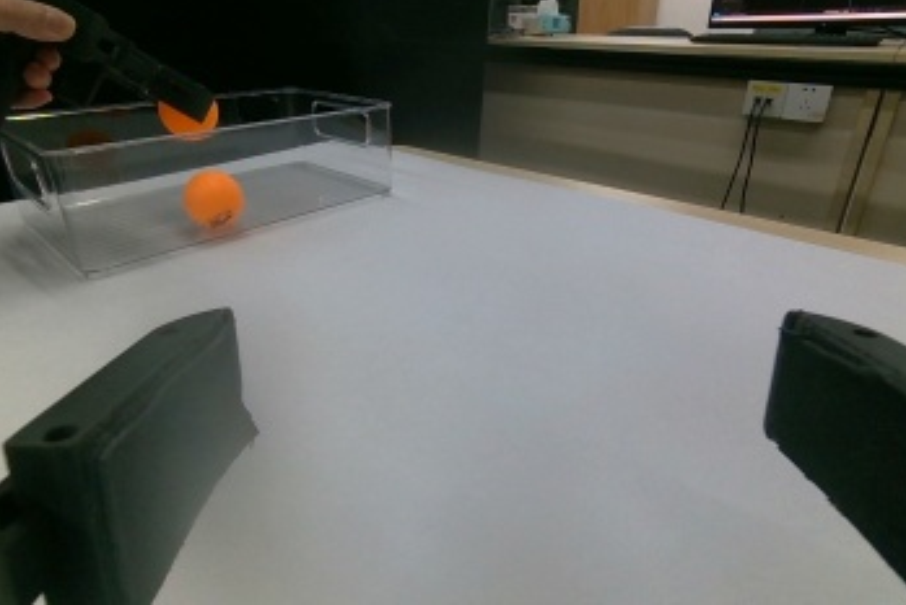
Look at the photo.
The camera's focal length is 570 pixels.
> would the orange ball located at (x=211, y=193) be more than 9.3 cm across
True or false?
false
> From where this photo was taken, how far away is the orange ball located at (x=211, y=193) in centimeters?
37.6 cm
